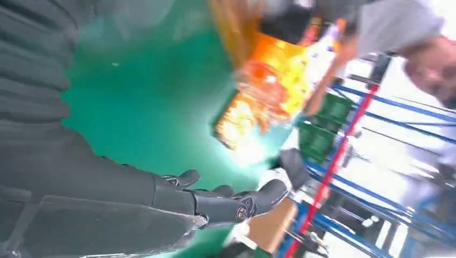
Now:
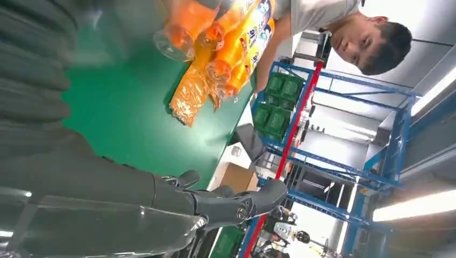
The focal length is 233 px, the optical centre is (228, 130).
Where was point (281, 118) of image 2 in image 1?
[324, 141]
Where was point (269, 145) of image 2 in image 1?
[309, 168]
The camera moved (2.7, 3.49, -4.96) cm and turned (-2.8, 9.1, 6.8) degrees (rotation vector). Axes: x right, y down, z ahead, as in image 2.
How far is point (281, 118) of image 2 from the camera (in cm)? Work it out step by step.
Same point in image 1: (324, 141)
Lens distortion: small
Corrected for the turn = (324, 141) rotated by (2.8, -9.1, -6.8) degrees = (283, 121)
Disparity in y = 121 - 118 = 3 px, too small to triangulate
Depth: about 304.5 cm
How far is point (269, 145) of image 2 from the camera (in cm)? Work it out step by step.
Same point in image 1: (309, 168)
Lens distortion: small
Corrected for the turn = (309, 168) rotated by (2.8, -9.1, -6.8) degrees = (272, 148)
Disparity in x = 272 - 269 = 3 px, too small to triangulate
Depth: about 296.5 cm
